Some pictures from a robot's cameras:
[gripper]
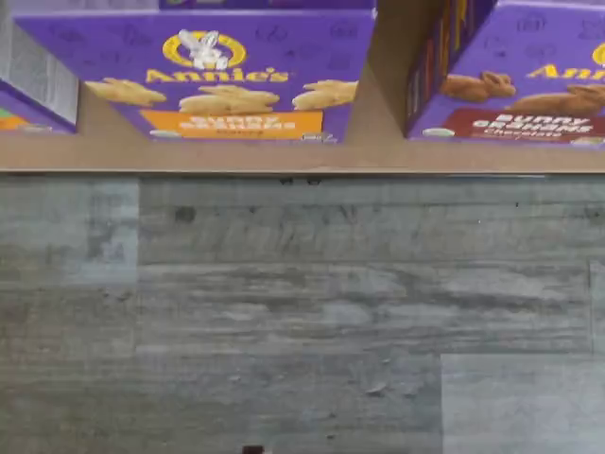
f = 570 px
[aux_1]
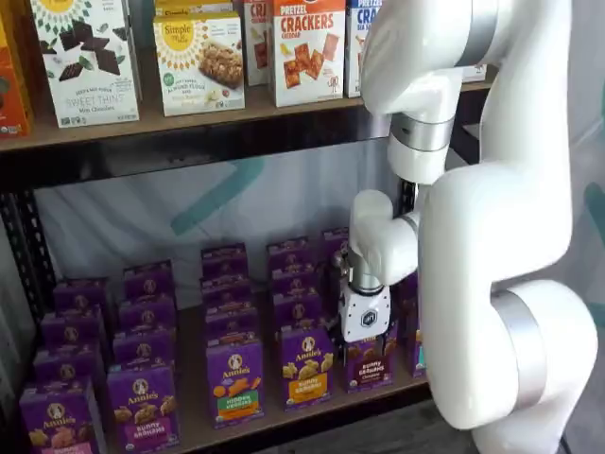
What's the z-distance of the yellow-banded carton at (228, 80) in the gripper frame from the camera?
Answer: Depth: 10.7 in.
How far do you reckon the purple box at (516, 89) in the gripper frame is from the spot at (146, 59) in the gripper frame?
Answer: ~7.2 in
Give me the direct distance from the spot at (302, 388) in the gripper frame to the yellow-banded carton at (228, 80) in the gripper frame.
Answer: It comes to 10.9 in.
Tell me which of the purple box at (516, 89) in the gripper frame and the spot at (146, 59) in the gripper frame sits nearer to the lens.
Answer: The spot at (146, 59) in the gripper frame is the nearer one.
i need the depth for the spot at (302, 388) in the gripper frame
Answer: Roughly 18.2 in.
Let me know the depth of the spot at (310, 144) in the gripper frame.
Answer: Maybe 16.2 in.
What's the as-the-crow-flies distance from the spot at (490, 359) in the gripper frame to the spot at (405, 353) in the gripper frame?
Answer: Roughly 2.7 in.
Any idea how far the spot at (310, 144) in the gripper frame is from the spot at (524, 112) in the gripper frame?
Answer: About 5.8 in apart.
